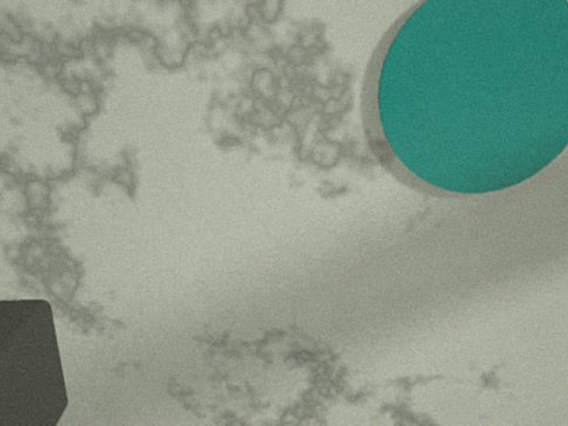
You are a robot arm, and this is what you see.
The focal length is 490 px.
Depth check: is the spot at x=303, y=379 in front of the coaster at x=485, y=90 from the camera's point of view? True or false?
False.
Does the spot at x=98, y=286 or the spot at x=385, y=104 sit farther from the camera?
spot at x=98, y=286
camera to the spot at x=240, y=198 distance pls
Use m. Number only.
0.235
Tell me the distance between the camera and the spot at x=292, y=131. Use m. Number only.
0.225
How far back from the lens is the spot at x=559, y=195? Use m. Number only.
0.234
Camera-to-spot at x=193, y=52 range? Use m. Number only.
0.213
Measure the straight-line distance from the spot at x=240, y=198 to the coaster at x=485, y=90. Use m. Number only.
0.120
